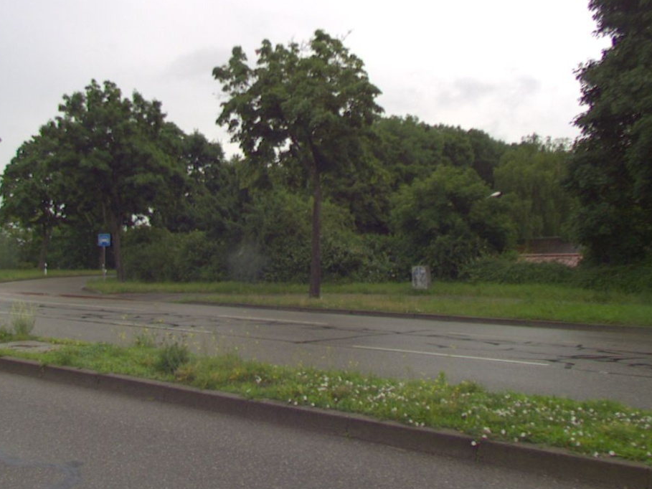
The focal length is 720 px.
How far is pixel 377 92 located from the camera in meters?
20.9

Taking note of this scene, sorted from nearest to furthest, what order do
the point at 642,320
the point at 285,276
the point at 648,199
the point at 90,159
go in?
1. the point at 642,320
2. the point at 648,199
3. the point at 285,276
4. the point at 90,159

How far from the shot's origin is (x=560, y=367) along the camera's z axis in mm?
9405

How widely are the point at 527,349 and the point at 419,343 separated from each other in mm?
1620

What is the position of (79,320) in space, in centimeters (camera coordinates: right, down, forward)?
(-541, 165, 1523)

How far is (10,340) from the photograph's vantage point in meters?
8.70

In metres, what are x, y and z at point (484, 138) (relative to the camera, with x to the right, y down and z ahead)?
(16.00, -10.58, 76.15)

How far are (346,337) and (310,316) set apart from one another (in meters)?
6.17

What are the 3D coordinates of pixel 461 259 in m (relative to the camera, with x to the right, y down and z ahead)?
(5.10, 0.54, 28.43)

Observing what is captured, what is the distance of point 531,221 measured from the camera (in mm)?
52562

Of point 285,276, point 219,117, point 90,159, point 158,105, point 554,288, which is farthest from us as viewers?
point 158,105

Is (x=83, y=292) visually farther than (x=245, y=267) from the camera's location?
Yes

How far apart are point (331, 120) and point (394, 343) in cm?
940

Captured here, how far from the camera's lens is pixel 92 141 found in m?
40.4

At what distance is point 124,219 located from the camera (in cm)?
4331

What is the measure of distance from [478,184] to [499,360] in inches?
797

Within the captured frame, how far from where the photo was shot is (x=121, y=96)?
130 ft

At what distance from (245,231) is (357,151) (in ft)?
31.8

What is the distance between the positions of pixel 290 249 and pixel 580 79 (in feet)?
43.8

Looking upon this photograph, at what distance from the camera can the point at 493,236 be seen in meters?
29.4

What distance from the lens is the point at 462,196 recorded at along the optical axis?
2903cm

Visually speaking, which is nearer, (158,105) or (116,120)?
(116,120)

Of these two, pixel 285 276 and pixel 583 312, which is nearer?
pixel 583 312
